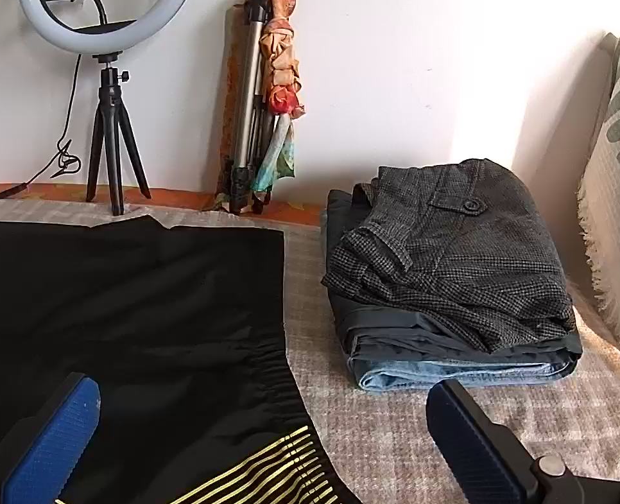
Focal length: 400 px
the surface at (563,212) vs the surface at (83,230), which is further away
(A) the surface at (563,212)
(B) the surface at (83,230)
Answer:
A
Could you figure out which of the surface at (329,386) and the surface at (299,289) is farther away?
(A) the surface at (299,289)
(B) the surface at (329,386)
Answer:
A
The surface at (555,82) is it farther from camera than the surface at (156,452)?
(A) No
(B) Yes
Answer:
B
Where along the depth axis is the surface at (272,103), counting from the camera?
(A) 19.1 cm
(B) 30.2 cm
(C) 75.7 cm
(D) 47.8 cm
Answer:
D
